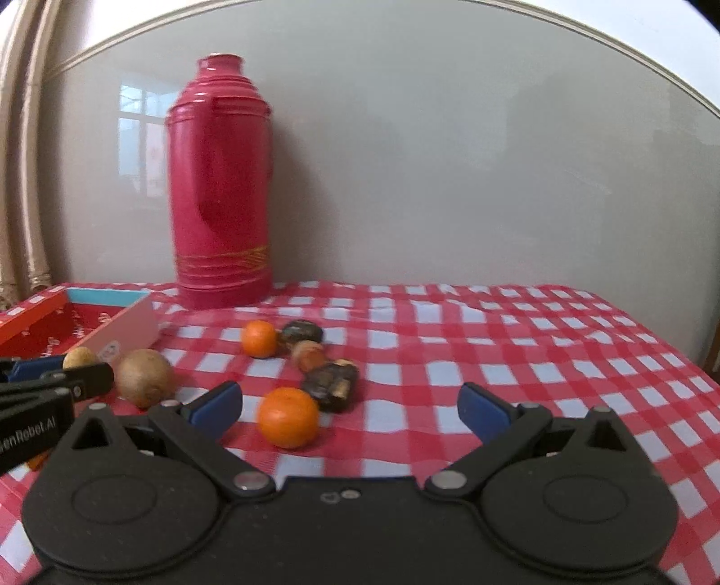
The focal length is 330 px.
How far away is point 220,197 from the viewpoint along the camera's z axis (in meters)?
0.387

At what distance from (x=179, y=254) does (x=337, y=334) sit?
0.253 meters

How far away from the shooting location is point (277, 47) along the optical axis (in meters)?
0.442

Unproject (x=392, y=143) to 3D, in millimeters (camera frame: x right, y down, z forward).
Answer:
(68, -262, 498)

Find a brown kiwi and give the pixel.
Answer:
(144,377)

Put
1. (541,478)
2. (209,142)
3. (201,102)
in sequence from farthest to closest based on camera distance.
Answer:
(209,142)
(201,102)
(541,478)

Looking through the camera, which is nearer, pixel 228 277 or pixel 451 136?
pixel 228 277

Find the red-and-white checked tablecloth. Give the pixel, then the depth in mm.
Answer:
[518, 360], 324 mm

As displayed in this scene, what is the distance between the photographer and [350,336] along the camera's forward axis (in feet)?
1.235

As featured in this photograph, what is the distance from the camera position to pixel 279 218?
0.548 metres

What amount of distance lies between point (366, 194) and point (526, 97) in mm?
349

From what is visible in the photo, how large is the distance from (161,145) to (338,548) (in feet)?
2.218

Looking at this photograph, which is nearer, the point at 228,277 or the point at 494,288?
the point at 228,277

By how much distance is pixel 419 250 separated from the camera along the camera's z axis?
55.6 cm

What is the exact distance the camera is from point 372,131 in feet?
1.617

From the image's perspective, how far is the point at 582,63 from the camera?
1.316 ft

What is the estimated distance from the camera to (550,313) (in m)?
0.441

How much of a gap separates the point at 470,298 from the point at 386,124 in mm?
311

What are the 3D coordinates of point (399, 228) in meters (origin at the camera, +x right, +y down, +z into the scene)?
(0.081, -0.127, 0.546)
